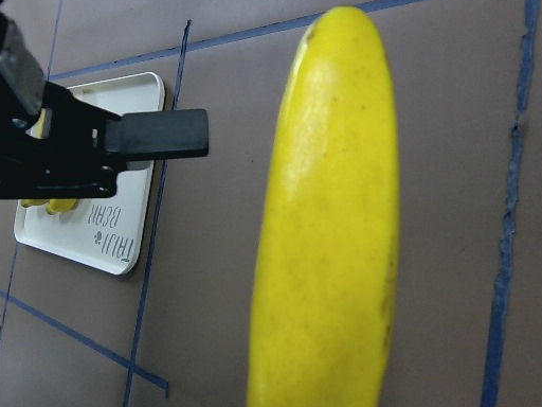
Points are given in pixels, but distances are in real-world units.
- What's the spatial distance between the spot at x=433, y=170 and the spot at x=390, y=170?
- Approx. 0.279 metres.
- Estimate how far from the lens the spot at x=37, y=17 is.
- Approx. 0.956 metres.
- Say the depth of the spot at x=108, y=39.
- Approx. 0.745 metres.
